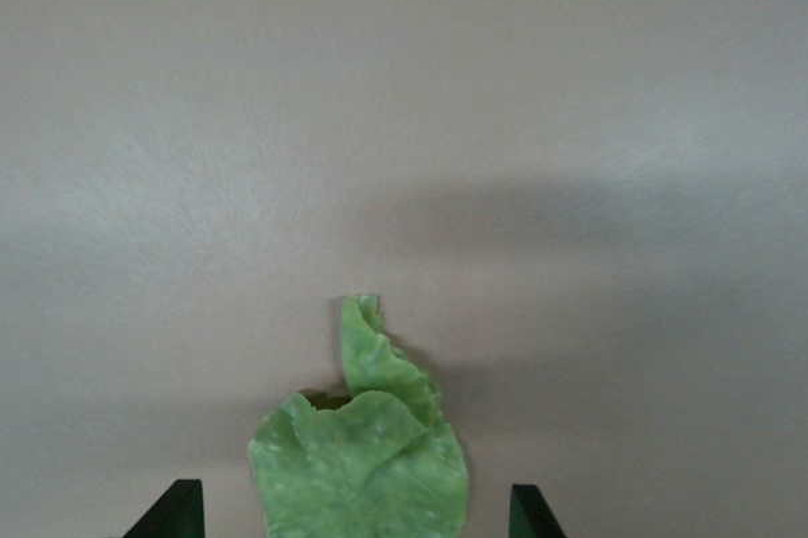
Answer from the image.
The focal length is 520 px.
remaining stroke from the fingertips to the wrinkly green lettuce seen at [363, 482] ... 4 inches.
